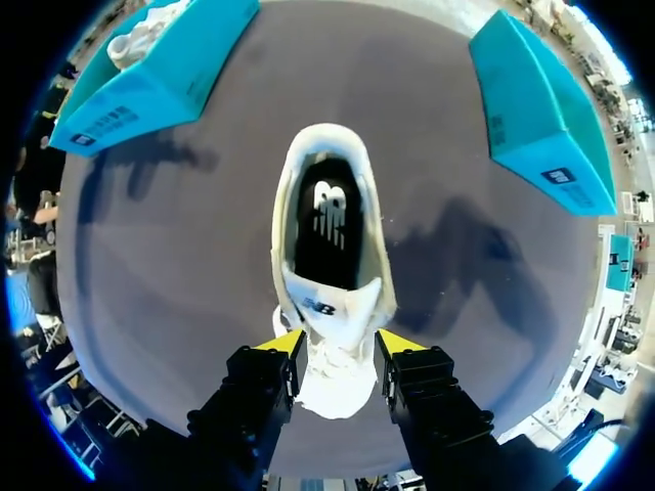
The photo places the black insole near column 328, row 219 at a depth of 0.19 m.
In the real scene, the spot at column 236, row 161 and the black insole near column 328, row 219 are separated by 0.13 m, point to point.
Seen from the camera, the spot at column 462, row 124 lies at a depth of 0.23 m.
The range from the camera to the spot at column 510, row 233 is 0.25 m.
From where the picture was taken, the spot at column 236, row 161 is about 0.21 m away.
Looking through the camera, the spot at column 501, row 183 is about 0.24 m away.
